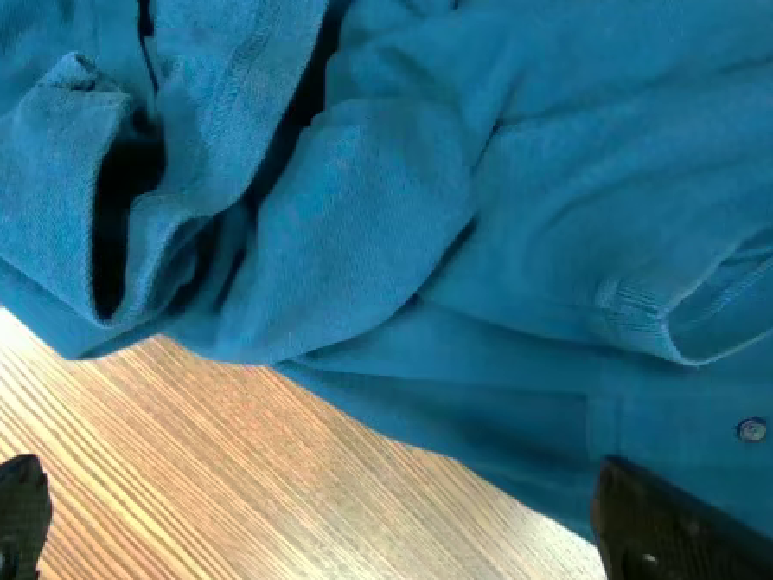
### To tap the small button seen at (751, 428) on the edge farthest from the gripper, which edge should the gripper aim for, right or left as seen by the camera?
right

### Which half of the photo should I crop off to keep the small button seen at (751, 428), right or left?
left

